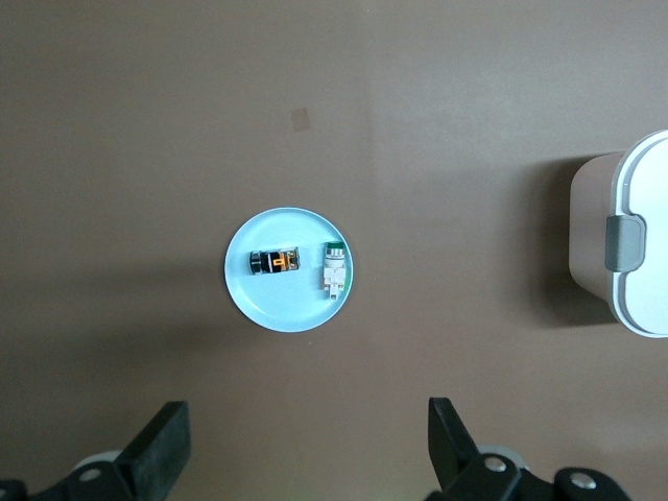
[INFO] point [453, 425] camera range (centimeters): 13
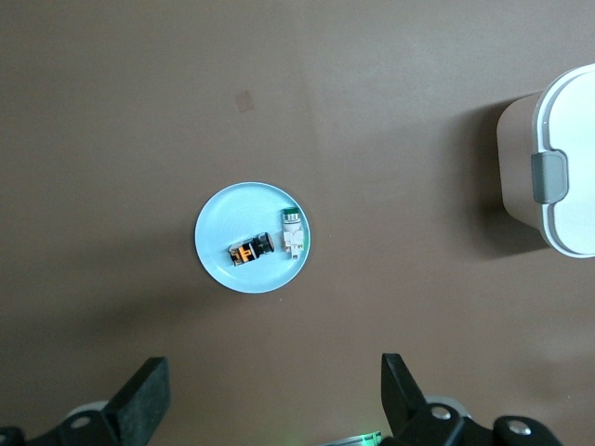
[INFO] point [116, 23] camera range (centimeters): 52
